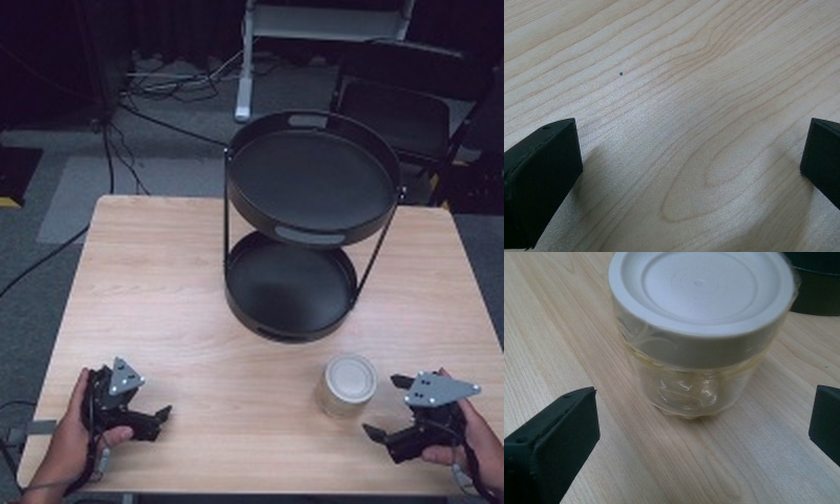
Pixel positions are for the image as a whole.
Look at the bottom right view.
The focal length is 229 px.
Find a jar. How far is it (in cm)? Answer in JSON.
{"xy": [698, 337], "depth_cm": 7.9}
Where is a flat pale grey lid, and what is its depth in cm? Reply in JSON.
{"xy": [702, 291], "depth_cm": 9.8}
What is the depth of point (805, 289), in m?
0.192
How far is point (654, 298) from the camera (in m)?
0.094
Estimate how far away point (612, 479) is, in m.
0.135
